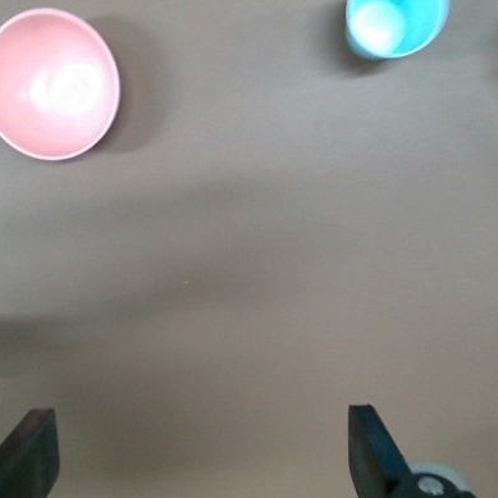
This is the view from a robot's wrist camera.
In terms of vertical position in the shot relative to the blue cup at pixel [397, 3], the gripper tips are further down.
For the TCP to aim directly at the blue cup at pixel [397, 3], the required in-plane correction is 16.2 cm right and 23.6 cm up.
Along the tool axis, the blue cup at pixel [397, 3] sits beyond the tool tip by 31.9 cm.
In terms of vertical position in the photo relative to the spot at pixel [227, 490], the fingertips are further up.
